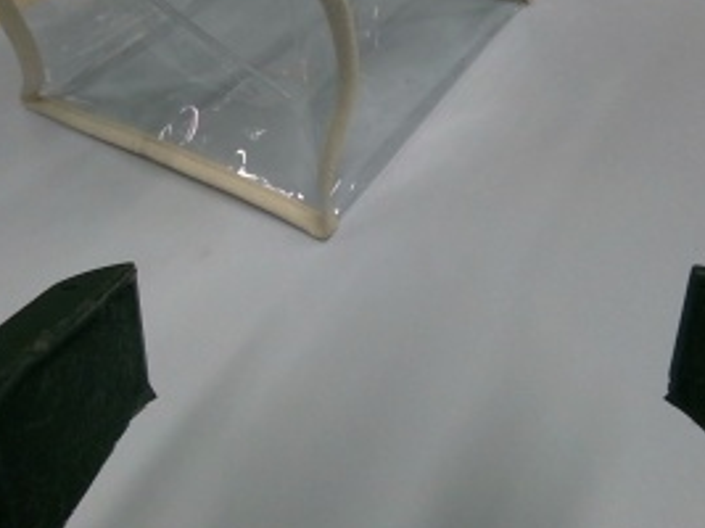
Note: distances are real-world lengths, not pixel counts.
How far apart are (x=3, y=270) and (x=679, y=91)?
36.7 cm

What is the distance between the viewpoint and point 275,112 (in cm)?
32.0

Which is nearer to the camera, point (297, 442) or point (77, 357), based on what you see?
point (77, 357)

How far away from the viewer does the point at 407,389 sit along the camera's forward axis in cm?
21.9

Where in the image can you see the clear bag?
(260,77)

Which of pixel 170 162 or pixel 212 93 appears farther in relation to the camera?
pixel 212 93

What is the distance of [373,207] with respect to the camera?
0.276 metres

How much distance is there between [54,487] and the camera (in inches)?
2.70

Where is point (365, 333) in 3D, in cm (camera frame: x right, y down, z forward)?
(0.5, 2.8, 23.4)

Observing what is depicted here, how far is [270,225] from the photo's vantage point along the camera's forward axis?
0.889 ft

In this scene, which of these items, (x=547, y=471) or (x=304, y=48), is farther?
(x=304, y=48)

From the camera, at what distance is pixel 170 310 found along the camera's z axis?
0.243 metres

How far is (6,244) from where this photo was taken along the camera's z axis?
267 millimetres

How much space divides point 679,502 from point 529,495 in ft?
0.163

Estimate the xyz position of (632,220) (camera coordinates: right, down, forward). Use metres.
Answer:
(0.132, -0.021, 0.267)

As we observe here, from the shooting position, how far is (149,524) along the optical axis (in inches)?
7.53

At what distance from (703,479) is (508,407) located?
6.8cm

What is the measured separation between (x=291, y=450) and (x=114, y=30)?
0.309 meters
